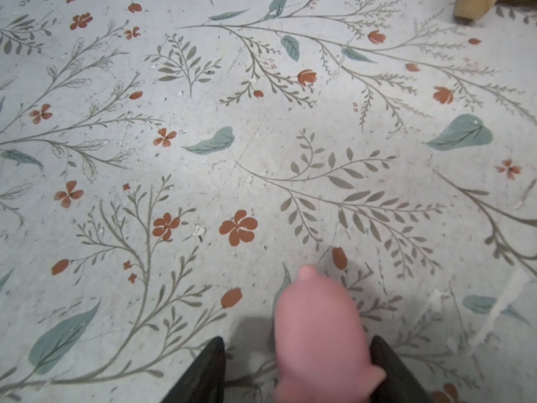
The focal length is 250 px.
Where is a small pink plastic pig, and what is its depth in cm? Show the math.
Position in the image: (331, 378)
Edge pixels: (276, 350), (369, 350)
Apparent span = 369 - 276 = 93 px
Physical span ≈ 2.9 cm
Depth = focal length · physical span / apparent span = 250 · 2.9 / 93 = 7.8 cm
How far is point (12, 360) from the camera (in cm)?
10.4
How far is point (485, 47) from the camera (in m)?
0.151
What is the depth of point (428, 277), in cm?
10.6
